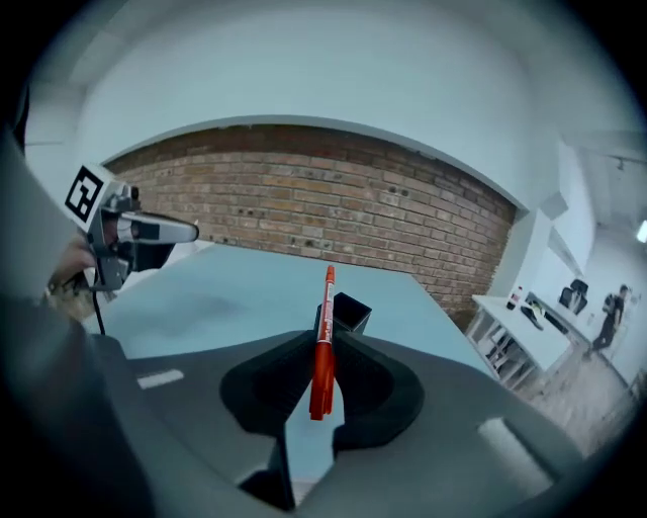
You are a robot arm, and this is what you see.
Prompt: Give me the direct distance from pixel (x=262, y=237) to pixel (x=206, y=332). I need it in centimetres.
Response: 56.4 centimetres.

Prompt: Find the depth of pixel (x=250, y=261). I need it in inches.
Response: 26.2 inches.

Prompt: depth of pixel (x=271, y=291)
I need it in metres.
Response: 0.494 metres.

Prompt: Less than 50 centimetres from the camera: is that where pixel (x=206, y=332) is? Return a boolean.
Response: True

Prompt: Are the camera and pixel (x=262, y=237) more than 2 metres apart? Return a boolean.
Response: False

